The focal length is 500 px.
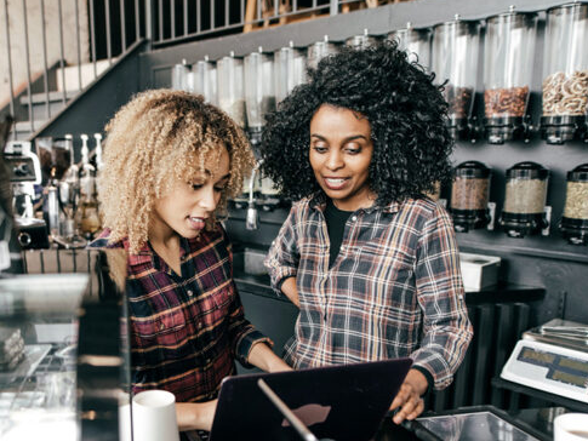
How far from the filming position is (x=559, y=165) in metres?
1.86

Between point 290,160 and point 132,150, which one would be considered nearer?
point 132,150

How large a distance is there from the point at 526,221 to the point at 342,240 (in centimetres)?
79

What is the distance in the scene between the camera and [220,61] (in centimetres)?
276

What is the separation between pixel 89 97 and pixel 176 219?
3.00m

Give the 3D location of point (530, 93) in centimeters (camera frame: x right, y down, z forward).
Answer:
(87, -47, 190)

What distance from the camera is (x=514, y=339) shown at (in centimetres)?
191

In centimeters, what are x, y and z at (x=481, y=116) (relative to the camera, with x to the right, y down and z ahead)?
(71, -39, 193)

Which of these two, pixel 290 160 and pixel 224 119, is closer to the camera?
pixel 224 119

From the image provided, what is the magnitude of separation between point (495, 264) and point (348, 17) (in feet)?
4.47

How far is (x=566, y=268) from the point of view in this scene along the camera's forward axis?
1.88 m

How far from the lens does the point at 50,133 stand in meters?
3.56

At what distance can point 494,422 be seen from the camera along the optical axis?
3.38 ft

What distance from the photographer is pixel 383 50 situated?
1428 mm

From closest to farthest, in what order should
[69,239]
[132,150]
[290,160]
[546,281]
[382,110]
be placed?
[132,150] < [382,110] < [290,160] < [546,281] < [69,239]

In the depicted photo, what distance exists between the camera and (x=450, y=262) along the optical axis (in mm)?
1263

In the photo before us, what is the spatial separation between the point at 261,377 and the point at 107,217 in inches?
25.8

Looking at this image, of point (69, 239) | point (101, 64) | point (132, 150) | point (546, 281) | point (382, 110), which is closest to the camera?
point (132, 150)

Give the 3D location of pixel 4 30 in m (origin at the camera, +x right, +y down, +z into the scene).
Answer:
(-2.86, -1.87, 4.71)

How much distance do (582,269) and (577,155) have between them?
41cm

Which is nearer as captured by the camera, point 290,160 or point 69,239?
point 290,160

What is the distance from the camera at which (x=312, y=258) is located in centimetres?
148

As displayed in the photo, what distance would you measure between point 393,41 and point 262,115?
1117 millimetres
